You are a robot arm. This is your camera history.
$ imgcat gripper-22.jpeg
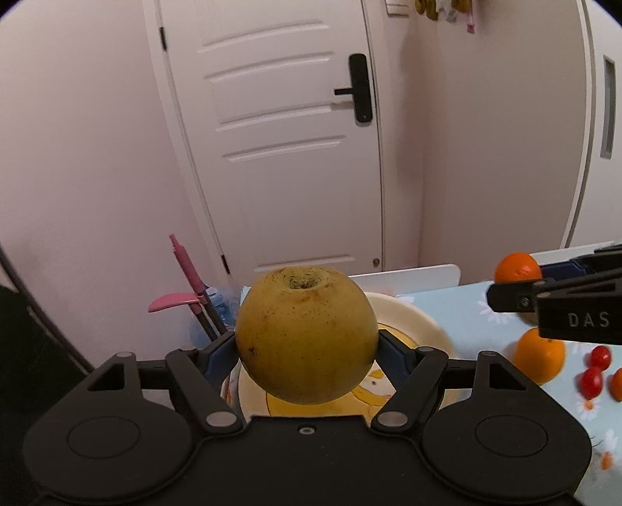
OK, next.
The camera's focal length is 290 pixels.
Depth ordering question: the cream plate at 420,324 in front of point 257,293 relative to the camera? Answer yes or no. no
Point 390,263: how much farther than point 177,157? 35.3cm
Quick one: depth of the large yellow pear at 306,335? 11.5cm
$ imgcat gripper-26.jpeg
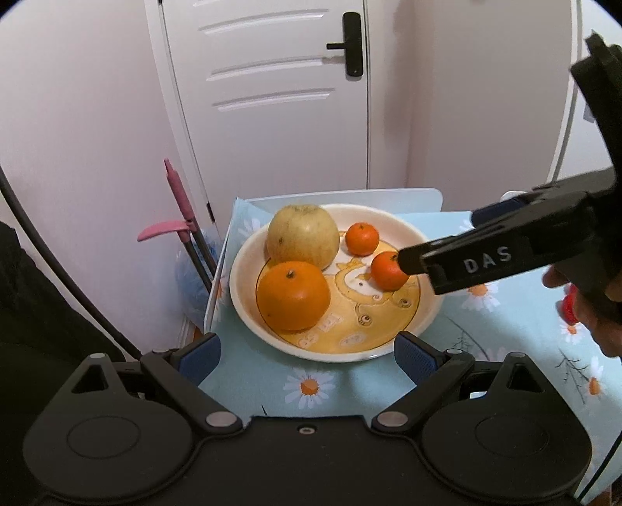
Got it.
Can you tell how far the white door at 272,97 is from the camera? 99.4cm
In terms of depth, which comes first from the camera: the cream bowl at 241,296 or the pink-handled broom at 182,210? the cream bowl
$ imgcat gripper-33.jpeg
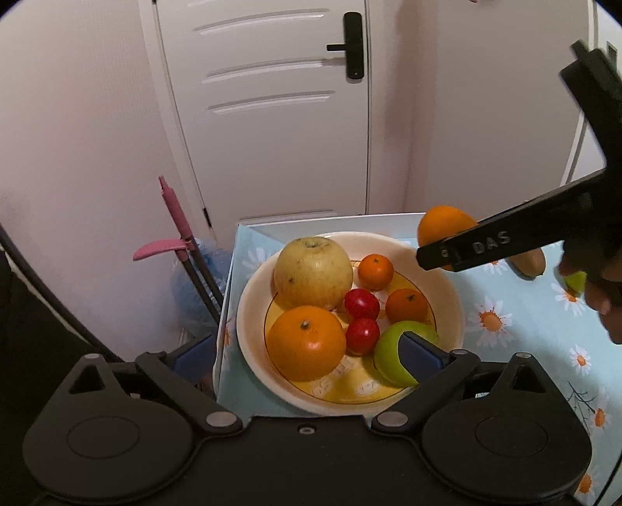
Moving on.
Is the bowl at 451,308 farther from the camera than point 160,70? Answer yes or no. no
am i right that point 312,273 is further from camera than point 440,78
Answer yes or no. no
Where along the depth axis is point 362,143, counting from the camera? 111.3cm
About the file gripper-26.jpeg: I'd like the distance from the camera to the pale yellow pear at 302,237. 26.4cm
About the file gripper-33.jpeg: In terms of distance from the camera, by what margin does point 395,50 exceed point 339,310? 54.2cm
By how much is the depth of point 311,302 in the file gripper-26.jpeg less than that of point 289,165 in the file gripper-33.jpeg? 94.2cm
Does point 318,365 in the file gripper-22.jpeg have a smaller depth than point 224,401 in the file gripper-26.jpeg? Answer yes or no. yes
